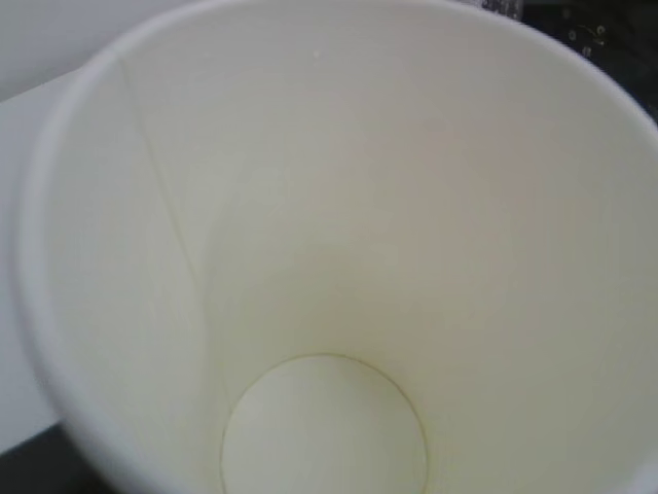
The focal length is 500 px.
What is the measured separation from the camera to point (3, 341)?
264 millimetres

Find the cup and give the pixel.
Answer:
(330, 257)

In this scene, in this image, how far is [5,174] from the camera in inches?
14.30

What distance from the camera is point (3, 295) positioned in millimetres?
286
